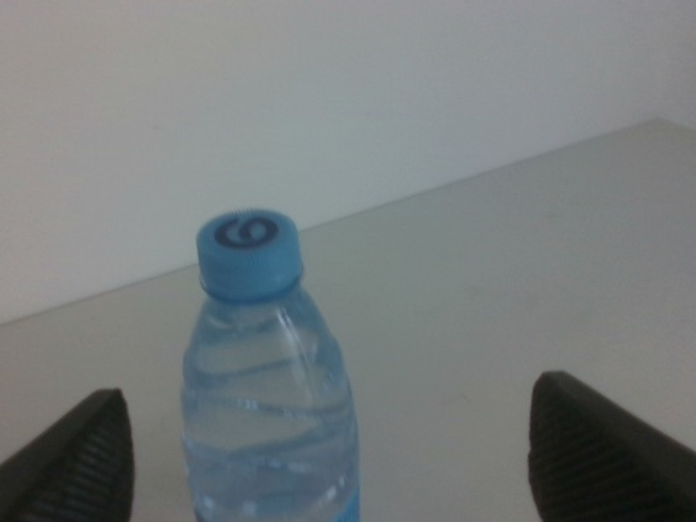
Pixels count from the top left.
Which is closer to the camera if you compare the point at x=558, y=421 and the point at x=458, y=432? the point at x=558, y=421
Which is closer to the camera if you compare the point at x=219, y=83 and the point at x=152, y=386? the point at x=152, y=386
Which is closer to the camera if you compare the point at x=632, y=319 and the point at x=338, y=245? the point at x=632, y=319
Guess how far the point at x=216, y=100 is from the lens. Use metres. approximately 0.451 m
